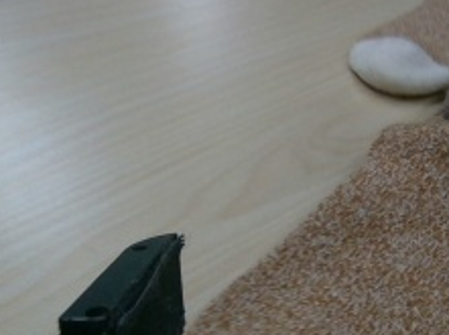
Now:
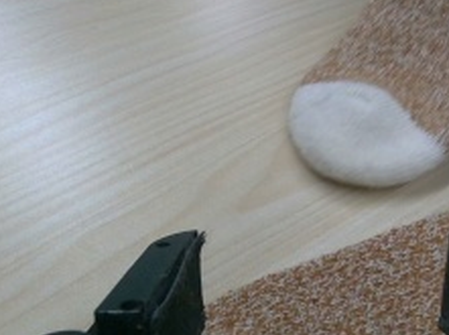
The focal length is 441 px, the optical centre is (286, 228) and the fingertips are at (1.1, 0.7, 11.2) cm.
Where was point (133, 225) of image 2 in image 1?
[131, 230]
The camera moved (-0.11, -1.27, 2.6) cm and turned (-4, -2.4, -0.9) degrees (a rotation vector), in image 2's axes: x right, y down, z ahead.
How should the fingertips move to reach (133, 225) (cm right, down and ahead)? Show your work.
In image 1: (131, 230)
Lens distortion: small
Without the rotation = (131, 230) rotated by (4, 2.4, 0.9) degrees = (151, 197)
Parallax in y = 197 - 225 = -28 px
Pixels from centre = 197 - 228 = -31 px
Depth = (focal length * move down - pixels from centre * move ahead) / parallax = (441 * (-1.27) - (-31) * 2.6) / (-28) = (-560.07 - (-80.6)) / (-28) = -479.47 / (-28) = 17.1 cm
Right of the camera = (x - centre x) * depth / focal length = (133 - 286) * 17.1 / 441 = -5.9 cm
Down from the camera = (y - centre y) * depth / focal length = (225 - 228) * 17.1 / 441 = -0.1 cm
Offset = (right, down, depth) - fingertips = (-5.9, -0.1, 17.1) - (1.1, 0.7, 11.2) = (-7.0, -0.8, 5.9) cm
Between the fingers? no
